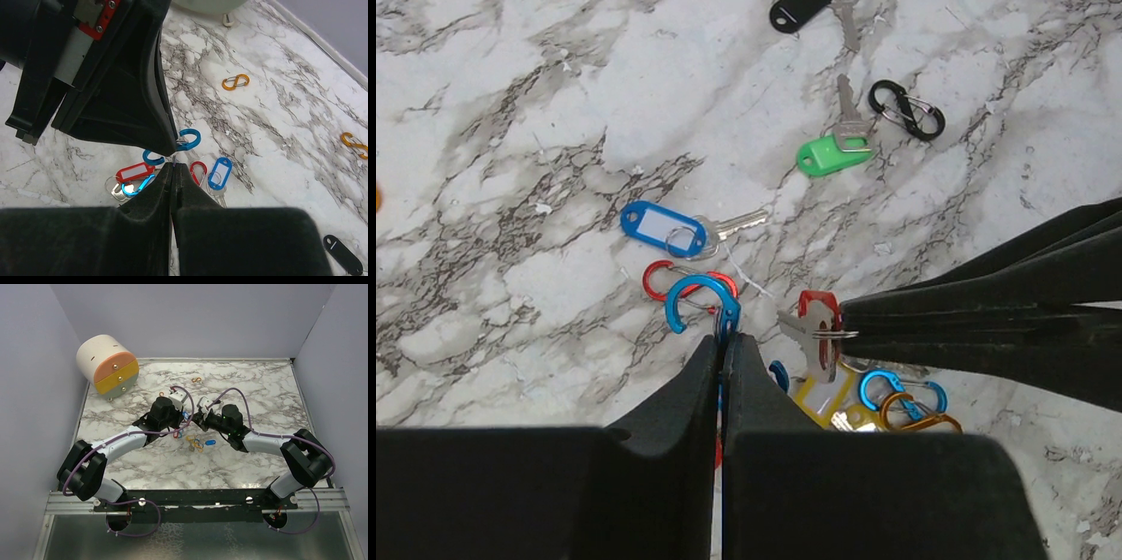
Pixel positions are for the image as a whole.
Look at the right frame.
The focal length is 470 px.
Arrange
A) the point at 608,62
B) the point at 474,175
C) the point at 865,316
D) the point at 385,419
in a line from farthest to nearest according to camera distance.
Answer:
the point at 608,62 > the point at 474,175 > the point at 385,419 > the point at 865,316

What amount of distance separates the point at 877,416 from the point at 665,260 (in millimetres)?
143

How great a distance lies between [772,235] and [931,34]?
0.174m

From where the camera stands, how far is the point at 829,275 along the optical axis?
0.879 feet

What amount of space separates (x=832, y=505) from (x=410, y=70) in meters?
0.330

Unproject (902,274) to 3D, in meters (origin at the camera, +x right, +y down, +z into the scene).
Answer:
(0.089, -0.003, 0.273)

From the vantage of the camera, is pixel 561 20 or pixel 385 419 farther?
pixel 561 20

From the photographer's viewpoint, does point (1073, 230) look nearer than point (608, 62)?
Yes

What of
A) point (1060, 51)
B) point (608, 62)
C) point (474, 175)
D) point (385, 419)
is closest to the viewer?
point (385, 419)

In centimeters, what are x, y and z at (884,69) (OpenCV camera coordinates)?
(8.5, -13.3, 29.6)

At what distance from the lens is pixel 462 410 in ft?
0.766

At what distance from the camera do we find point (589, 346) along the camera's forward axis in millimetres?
246

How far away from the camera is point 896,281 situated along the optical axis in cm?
27.2

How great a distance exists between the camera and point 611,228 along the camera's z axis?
25.9 centimetres

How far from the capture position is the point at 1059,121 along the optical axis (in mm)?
304

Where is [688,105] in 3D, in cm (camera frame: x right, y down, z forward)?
(-3.5, -10.2, 27.7)

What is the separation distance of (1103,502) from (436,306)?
1.246 ft

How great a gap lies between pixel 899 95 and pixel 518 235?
23.8 cm

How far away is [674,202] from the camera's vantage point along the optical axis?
265 millimetres

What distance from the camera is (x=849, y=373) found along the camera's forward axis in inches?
10.10

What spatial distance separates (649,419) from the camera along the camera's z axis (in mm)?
80

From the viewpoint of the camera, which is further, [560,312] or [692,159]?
[692,159]
